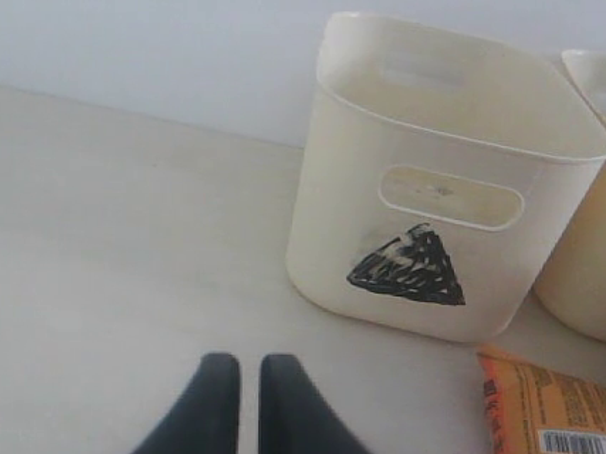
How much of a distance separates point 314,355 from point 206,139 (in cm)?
30.5

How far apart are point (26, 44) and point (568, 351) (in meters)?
0.538

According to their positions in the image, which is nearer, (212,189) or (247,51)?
(212,189)

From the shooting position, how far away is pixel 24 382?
0.361 meters

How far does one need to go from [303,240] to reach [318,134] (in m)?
0.076

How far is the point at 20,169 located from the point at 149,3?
195mm

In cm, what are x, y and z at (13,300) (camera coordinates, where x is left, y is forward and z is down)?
(17.5, 41.5, 4.4)

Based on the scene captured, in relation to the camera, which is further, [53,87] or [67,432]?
[53,87]

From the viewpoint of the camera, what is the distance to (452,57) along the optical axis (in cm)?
60.8

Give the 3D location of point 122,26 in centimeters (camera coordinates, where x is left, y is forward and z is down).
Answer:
(16.6, 64.0, -18.5)

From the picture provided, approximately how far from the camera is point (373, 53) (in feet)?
1.982

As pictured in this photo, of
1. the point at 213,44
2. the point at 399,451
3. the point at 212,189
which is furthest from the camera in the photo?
the point at 213,44

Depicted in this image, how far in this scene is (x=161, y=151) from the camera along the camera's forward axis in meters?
0.627

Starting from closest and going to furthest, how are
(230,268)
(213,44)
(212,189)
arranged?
(230,268) < (212,189) < (213,44)

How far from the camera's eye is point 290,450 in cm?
8.2

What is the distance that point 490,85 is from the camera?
60.4 cm

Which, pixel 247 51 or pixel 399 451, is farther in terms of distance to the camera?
pixel 247 51

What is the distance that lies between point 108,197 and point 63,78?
0.196 m

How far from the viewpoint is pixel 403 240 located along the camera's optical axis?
42.5cm

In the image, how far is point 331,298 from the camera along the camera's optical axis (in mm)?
460

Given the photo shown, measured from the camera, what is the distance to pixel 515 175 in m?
0.387

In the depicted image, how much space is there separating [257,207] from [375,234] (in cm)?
17.1

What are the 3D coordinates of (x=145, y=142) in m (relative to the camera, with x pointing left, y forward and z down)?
(0.145, 0.638, -0.078)
